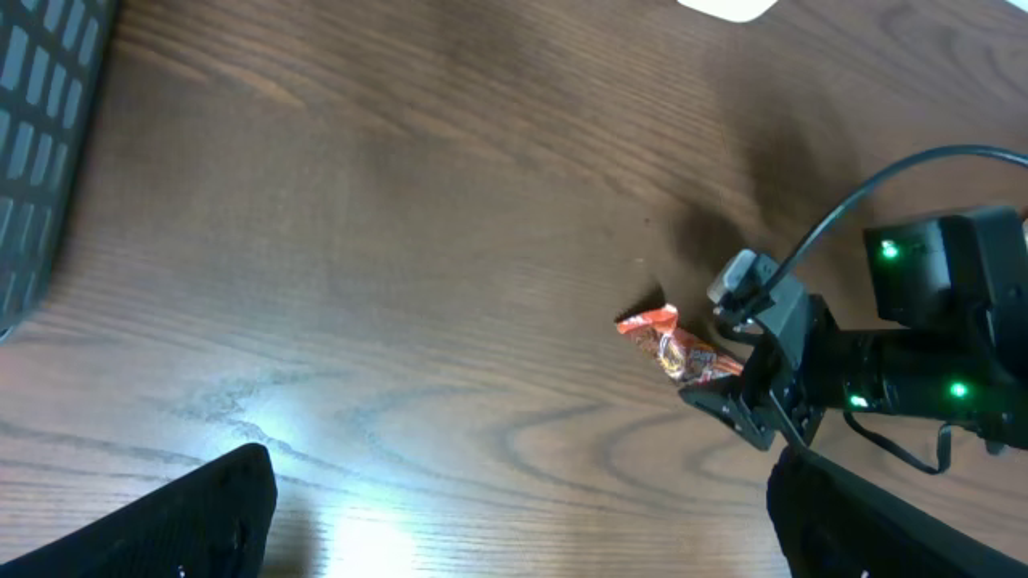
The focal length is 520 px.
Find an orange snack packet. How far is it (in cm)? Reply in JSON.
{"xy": [691, 360], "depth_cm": 45.6}
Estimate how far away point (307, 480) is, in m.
0.38
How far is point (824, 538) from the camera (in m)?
0.08
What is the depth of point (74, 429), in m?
0.33
